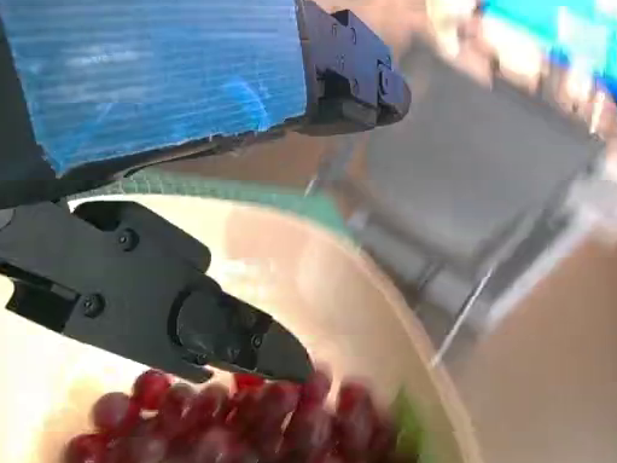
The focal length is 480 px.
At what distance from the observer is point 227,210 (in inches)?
12.11

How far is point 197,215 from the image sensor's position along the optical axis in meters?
0.297

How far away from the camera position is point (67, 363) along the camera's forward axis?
0.777 ft

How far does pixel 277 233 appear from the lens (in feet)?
1.062

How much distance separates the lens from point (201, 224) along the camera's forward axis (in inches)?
11.78

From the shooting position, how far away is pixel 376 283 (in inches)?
11.94

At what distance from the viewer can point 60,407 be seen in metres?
0.221
